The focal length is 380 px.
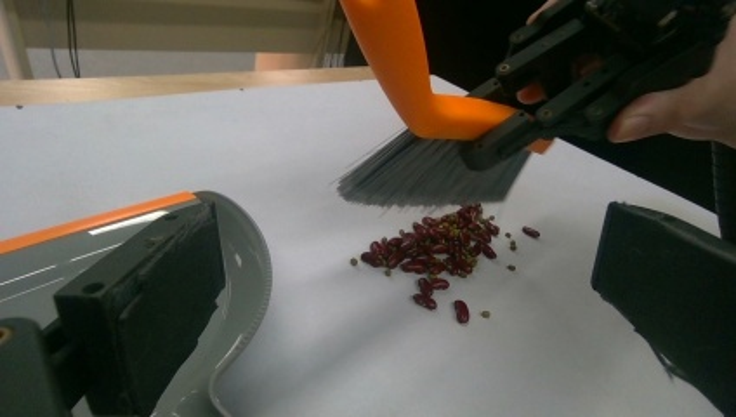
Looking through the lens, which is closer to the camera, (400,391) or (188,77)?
(400,391)

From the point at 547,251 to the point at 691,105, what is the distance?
6.40 inches

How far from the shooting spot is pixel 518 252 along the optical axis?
311 millimetres

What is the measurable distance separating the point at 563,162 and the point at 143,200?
49.9 centimetres

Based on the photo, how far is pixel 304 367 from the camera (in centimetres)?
18.6

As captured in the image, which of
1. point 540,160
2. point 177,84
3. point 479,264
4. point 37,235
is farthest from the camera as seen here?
point 540,160

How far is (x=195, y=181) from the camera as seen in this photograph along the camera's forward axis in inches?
11.14

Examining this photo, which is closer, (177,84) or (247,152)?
(247,152)

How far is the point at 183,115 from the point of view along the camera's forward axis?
360 millimetres

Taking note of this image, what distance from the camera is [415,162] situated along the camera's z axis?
21.1 centimetres

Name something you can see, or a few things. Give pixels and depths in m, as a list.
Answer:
- dustpan (235,252): 0.213 m
- beans (440,249): 0.286 m

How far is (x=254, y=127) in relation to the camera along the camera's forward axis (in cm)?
37.5

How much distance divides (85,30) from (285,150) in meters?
1.270

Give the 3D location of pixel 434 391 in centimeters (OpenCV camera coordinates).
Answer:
(3.4, 9.4, 19.2)

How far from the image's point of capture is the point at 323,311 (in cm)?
21.6

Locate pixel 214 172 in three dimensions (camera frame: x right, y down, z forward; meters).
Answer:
(-0.122, -0.028, 0.299)

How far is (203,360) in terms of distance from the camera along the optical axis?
0.171 metres

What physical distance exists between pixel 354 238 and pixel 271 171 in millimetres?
101
